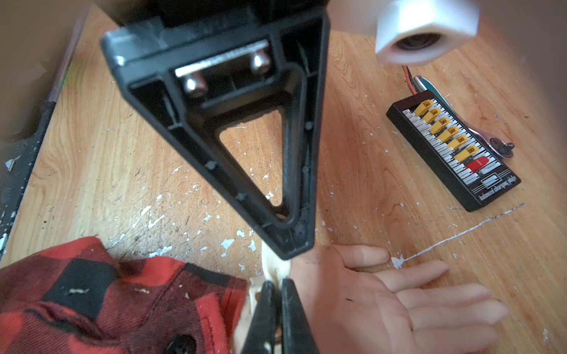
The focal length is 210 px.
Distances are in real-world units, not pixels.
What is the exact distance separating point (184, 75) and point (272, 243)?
69 mm

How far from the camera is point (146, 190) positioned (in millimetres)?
216

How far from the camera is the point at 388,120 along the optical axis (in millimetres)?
289

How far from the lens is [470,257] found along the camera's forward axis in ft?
0.71

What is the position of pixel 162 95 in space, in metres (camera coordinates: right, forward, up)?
(-0.035, 0.061, 0.022)

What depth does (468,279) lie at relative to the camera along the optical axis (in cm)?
20.7

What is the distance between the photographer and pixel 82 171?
0.22 m

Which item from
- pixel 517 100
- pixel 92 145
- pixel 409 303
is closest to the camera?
pixel 409 303

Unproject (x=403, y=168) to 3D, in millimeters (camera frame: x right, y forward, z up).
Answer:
(141, 256, 10)

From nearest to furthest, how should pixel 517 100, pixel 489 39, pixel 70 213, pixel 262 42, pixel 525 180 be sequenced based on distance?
pixel 262 42 < pixel 70 213 < pixel 525 180 < pixel 517 100 < pixel 489 39

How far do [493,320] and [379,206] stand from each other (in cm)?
11.0

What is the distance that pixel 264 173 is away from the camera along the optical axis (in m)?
0.24

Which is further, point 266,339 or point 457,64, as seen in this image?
point 457,64

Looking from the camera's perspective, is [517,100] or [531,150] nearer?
[531,150]

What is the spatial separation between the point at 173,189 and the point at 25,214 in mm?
132

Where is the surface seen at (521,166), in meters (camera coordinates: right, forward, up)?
(0.296, 0.273, 0.012)

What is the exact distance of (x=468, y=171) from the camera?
0.24m

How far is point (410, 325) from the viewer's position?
0.475 feet

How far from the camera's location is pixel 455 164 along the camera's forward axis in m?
0.24

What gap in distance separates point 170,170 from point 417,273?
25.0 centimetres

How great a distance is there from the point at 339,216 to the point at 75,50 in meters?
0.42

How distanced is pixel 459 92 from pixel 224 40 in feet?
1.30

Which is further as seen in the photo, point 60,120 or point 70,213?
point 60,120
